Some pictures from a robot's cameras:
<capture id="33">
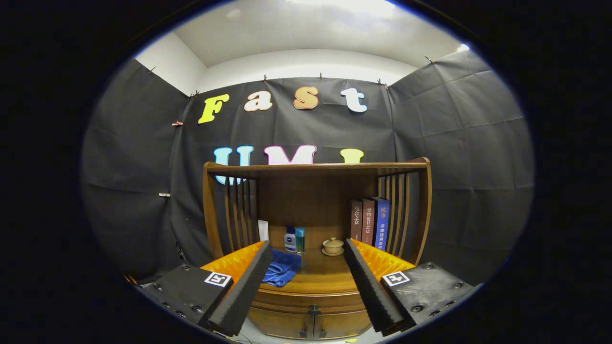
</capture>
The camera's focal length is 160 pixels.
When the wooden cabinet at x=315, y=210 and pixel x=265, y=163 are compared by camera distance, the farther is pixel x=265, y=163.
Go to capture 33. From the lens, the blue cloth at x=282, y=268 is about 37.3 centimetres away.
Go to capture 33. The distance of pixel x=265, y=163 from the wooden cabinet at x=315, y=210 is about 54.1 centimetres.
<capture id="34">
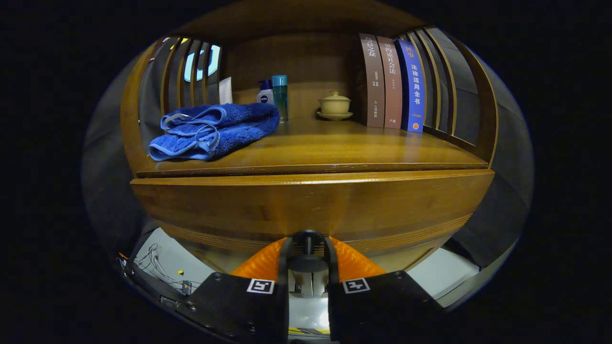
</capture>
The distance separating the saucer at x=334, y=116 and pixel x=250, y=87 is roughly 27.7 centimetres.
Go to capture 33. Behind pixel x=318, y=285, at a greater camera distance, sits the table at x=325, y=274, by 6.4 centimetres.
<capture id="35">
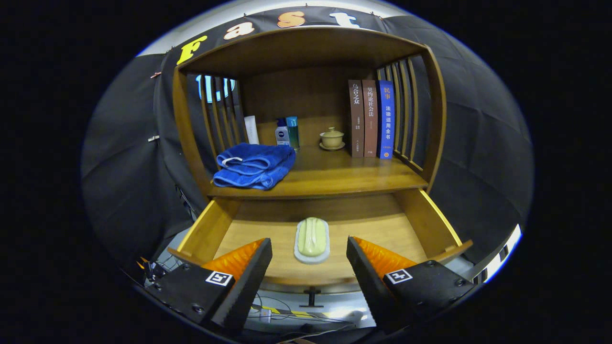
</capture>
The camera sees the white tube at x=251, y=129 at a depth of 50.0 centimetres.
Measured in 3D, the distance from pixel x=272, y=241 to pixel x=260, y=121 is 49.7 centimetres.
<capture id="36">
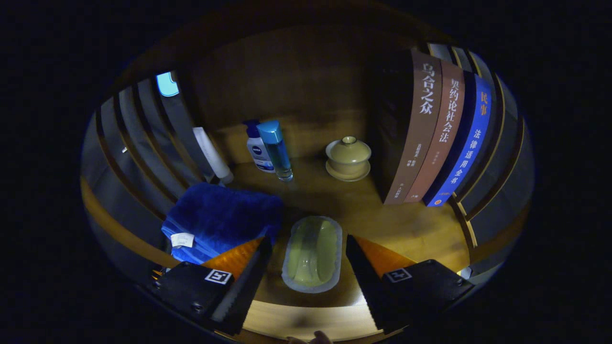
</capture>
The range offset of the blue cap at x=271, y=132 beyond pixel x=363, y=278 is 14.3 centimetres.
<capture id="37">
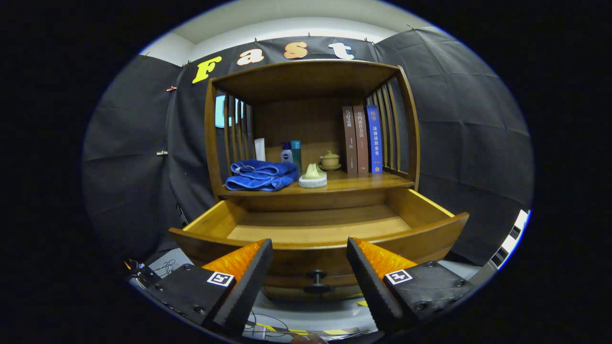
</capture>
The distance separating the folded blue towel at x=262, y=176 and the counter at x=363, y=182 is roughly 27.2 centimetres.
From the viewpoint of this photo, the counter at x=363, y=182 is 39.9 centimetres away.
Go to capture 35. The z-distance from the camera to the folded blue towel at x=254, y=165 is 35.1 centimetres.
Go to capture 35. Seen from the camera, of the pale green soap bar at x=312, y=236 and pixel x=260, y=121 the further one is pixel x=260, y=121.
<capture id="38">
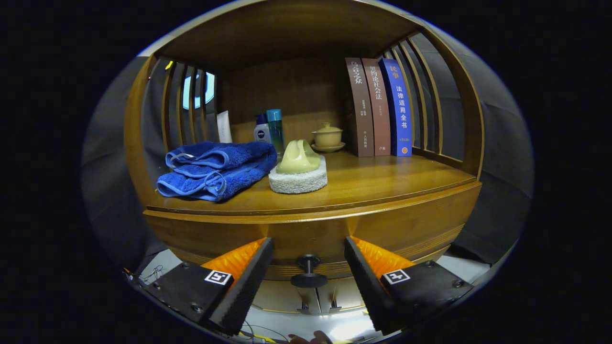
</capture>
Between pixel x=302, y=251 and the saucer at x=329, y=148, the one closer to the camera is pixel x=302, y=251.
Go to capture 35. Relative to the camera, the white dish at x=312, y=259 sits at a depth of 26.5 centimetres.
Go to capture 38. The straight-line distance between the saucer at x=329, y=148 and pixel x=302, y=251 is 29.2 centimetres.
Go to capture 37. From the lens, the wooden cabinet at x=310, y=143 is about 67.3 centimetres away.
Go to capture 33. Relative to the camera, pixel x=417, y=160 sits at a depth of 33.4 centimetres.
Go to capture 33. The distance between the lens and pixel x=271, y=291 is 30.3 centimetres.
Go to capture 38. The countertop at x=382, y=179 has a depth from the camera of 18.7 centimetres.
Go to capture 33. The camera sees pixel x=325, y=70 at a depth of 114.0 centimetres.
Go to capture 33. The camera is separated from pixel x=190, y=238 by 93.8 centimetres.
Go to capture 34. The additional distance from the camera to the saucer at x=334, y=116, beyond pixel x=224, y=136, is 18.5 centimetres.
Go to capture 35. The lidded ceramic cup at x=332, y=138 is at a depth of 49.0 centimetres.
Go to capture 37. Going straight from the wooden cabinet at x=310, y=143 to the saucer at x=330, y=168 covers 17.1 centimetres.
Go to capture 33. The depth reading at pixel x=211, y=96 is 103.7 centimetres.
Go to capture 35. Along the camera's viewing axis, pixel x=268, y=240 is 13.1 centimetres out.
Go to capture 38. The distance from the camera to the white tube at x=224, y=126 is 36.0 centimetres.
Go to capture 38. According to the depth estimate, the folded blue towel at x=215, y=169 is 18.6 centimetres from the camera.
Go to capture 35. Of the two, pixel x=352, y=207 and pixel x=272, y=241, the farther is pixel x=352, y=207.
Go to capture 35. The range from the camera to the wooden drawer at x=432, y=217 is 23.3 centimetres.
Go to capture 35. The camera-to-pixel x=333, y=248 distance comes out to 30.1 centimetres.
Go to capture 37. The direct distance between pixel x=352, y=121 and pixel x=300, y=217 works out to 39.5 centimetres.
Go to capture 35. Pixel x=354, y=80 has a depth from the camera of 32.5 centimetres.
